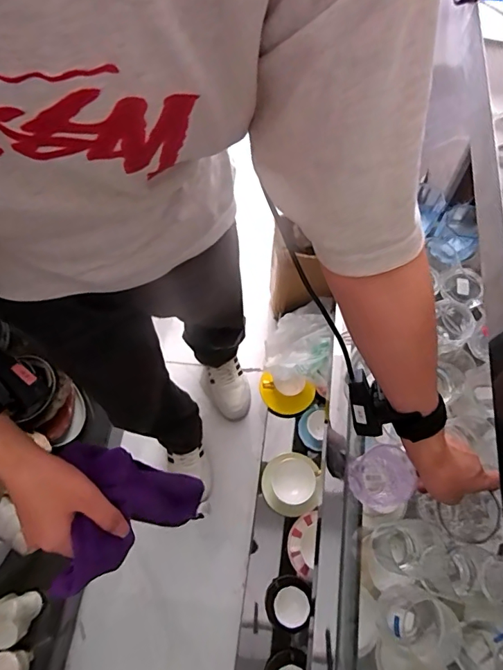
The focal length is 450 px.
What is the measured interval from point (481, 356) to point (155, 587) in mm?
960

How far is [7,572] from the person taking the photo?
99.3 cm

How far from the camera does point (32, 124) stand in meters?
0.238

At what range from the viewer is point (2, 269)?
489 millimetres

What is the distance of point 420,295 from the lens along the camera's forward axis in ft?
1.176

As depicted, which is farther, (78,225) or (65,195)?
(78,225)

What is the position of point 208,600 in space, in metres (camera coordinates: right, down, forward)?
(-0.110, 0.685, 1.148)

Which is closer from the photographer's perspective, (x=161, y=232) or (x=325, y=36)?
(x=325, y=36)

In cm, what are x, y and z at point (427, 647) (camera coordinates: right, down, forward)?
(21.1, 37.5, 53.4)

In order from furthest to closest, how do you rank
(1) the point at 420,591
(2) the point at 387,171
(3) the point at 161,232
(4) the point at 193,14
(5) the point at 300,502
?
(5) the point at 300,502
(1) the point at 420,591
(3) the point at 161,232
(2) the point at 387,171
(4) the point at 193,14

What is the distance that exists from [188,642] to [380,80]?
1234mm

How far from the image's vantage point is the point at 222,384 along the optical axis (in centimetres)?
121.1

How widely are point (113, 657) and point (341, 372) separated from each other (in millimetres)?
880

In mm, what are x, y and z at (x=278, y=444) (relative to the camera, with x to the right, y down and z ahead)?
(69, 282, 1144)

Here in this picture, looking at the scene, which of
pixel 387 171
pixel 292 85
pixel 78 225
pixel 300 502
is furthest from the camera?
pixel 300 502

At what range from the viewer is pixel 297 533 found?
3.337ft

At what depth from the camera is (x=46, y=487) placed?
0.383m

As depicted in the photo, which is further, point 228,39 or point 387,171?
point 387,171

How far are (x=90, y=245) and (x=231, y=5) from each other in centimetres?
32.0

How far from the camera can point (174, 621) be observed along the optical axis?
3.591ft

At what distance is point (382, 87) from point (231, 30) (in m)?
0.079

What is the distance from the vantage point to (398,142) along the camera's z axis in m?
0.256

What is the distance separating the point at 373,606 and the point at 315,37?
0.613 metres
